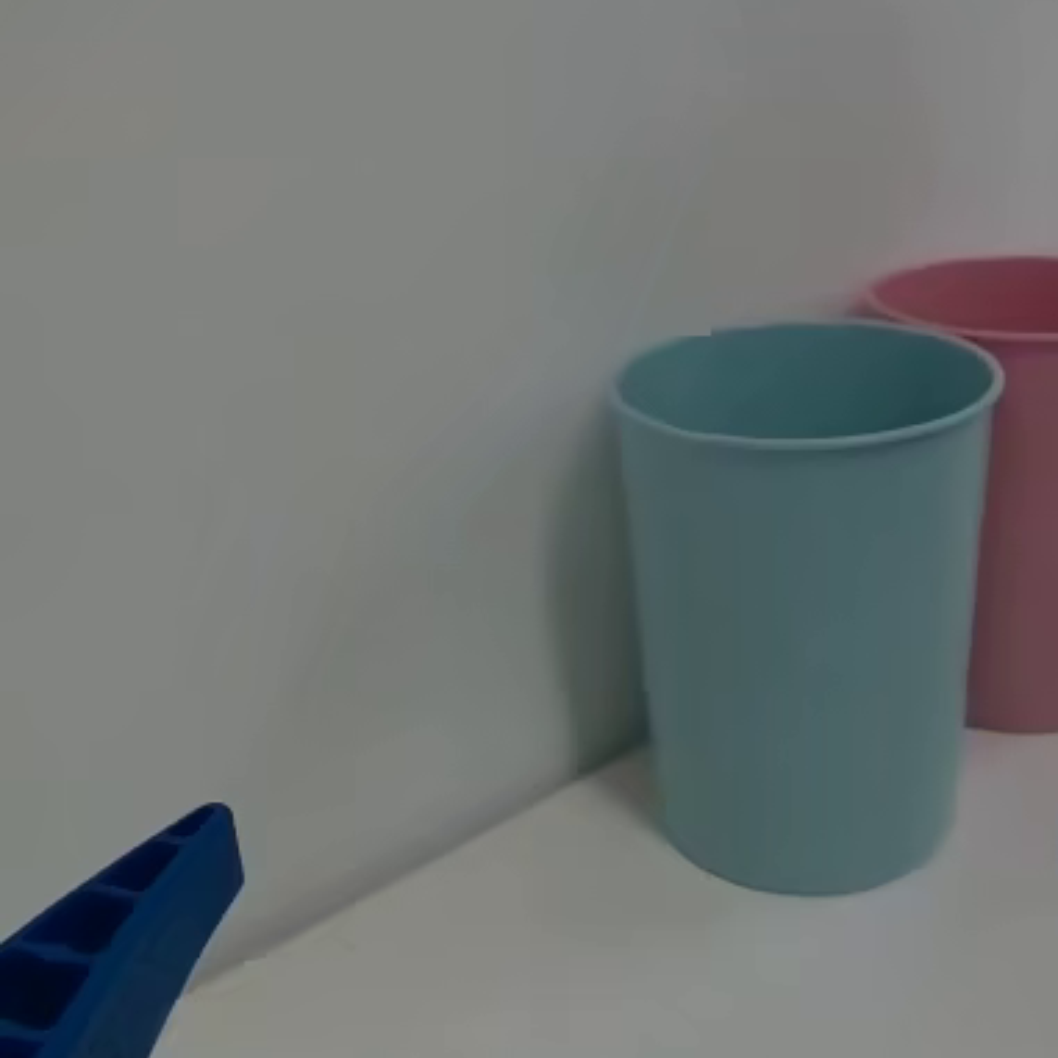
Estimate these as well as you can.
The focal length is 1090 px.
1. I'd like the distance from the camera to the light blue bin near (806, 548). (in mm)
Roughly 414mm.
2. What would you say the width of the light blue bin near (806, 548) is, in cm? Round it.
Roughly 14cm.
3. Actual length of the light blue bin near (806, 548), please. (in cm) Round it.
Roughly 27cm.
